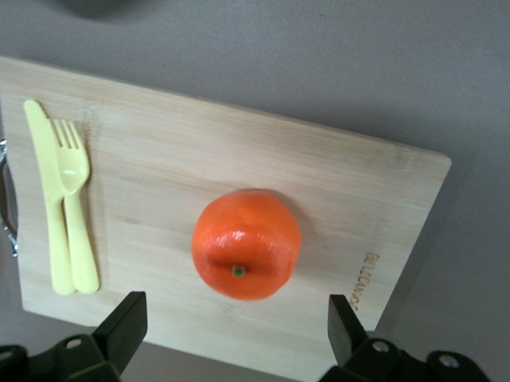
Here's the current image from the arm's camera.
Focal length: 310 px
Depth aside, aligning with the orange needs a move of 3 millimetres to the right and 31 millimetres up.
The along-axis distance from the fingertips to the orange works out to 28 millimetres.
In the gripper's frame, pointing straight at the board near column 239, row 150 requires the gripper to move up.
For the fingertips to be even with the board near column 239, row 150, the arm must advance 69 millimetres.
